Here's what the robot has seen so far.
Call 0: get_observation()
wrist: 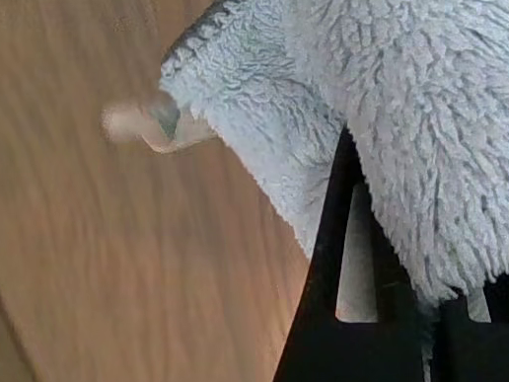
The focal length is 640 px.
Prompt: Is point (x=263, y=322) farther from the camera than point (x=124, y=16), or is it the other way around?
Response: It would be point (x=263, y=322).

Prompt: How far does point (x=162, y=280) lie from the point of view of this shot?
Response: The camera is 30.7 centimetres from point (x=162, y=280).

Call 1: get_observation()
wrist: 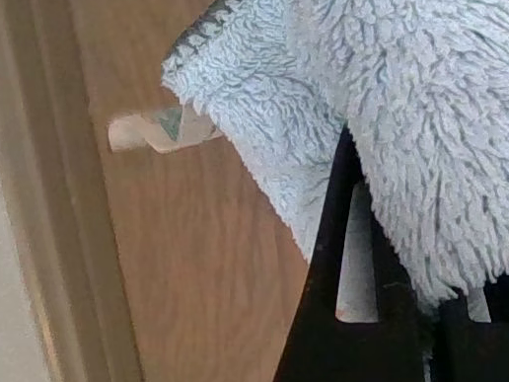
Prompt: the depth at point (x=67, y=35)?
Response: 40.2 centimetres from the camera.

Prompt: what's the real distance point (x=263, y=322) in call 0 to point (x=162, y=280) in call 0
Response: It's about 5.0 centimetres.

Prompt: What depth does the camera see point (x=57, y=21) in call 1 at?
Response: I'd estimate 39.4 centimetres.

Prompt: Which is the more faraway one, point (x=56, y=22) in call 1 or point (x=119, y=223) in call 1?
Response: Point (x=119, y=223) in call 1 sits farther back.

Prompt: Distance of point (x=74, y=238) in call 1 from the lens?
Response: 42.4 centimetres or so.

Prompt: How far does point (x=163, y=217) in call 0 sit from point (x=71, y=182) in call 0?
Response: Best guess: 4.1 centimetres.

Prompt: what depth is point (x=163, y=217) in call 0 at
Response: Around 28.6 centimetres.

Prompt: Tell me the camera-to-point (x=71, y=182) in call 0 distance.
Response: It's about 28.8 centimetres away.

